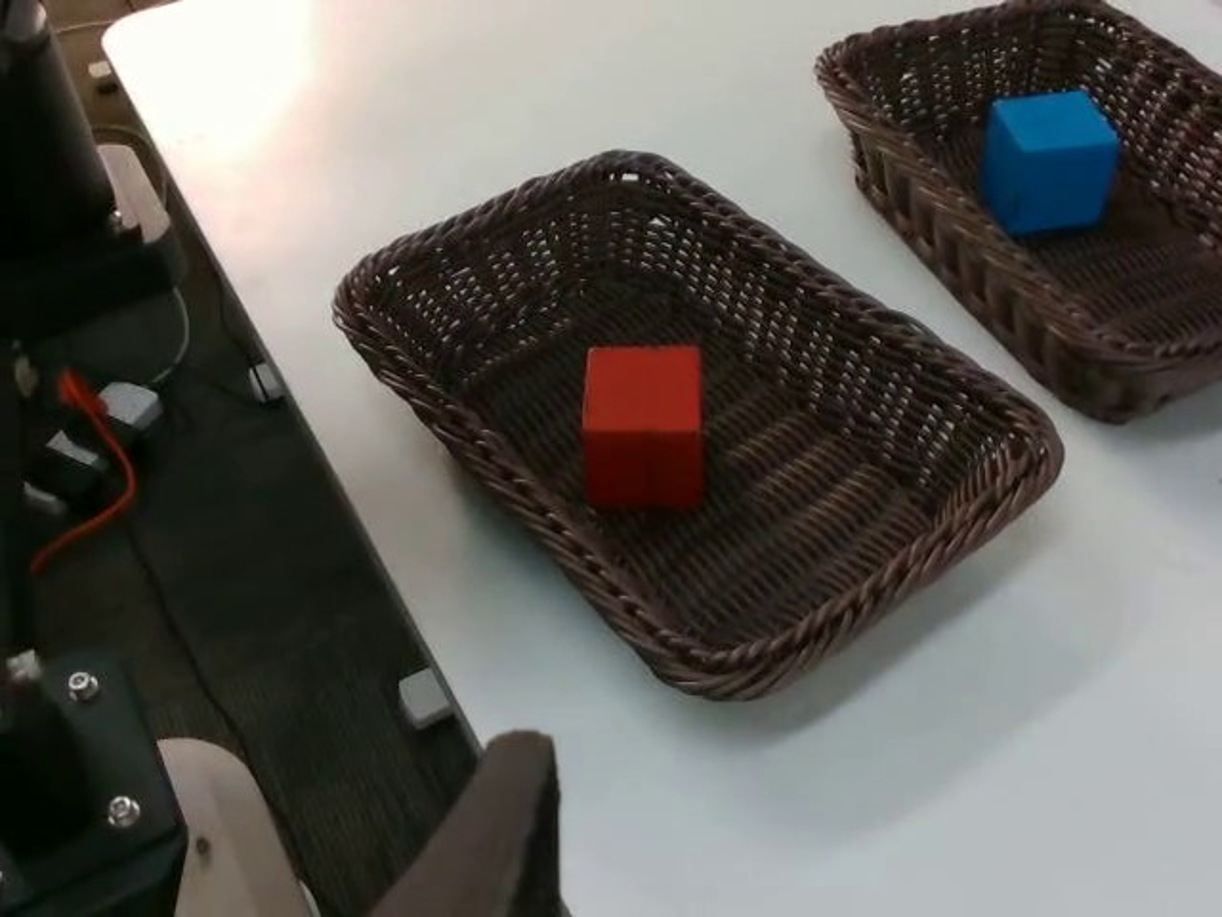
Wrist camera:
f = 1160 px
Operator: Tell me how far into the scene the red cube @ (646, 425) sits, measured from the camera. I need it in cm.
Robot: About 46.6 cm.
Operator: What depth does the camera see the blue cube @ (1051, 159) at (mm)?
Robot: Its depth is about 584 mm.
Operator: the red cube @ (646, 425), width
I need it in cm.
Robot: About 4.8 cm, judging by the image.
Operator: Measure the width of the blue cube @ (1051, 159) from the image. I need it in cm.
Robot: 7.0 cm or so.
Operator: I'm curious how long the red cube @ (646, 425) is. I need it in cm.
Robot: close to 6.9 cm
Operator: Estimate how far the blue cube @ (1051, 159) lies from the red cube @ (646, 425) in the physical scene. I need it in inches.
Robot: My estimate is 10.8 in.
